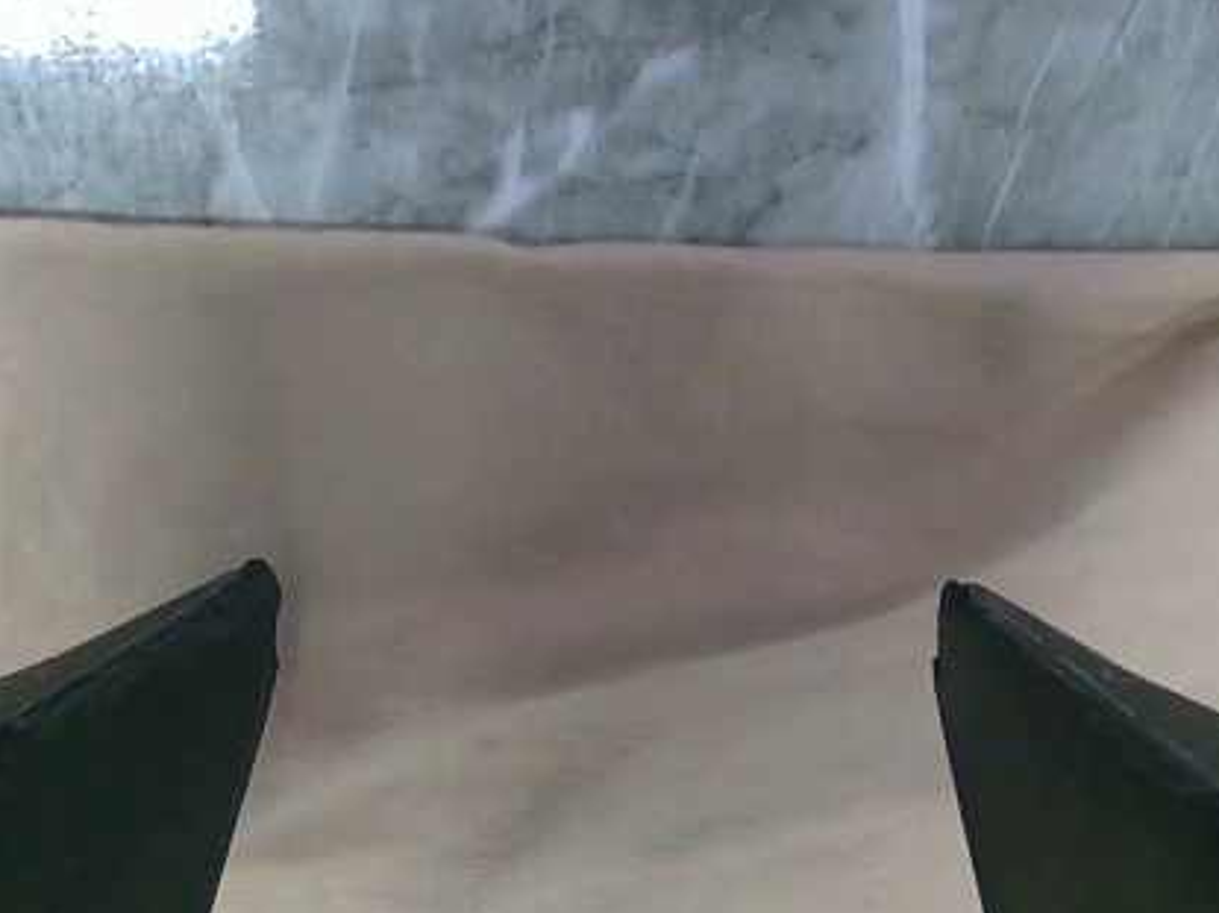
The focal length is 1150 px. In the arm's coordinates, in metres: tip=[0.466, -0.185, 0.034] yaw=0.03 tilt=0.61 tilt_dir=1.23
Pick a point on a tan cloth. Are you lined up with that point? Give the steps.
Tan cloth: at (603, 876)
Spot straight below the gripper: (577, 548)
Gap right in the picture ≈ 0.004 m
Gap up in the picture ≈ -0.059 m
Picture right, in the arm's axes = (cos(yaw), sin(yaw)) = (cos(0.03), sin(0.03)) = (1.000, 0.030)
Picture up, in the arm's axes = (-sin(yaw), cos(yaw)) = (-0.030, 1.000)
Move = gap right × picture right + gap up × picture up = 0.004 × (1.000, 0.030) + (-0.059) × (-0.030, 1.000) = (0.006, -0.059) m
Target = tip + move = (0.466, -0.185) + (0.006, -0.059) = (0.472, -0.244) m
Length of the move = √(0.006² + (-0.059)²) = 0.059 m
Lined up (within 0.02 m)? 0.059 ≥ 0.02, so no
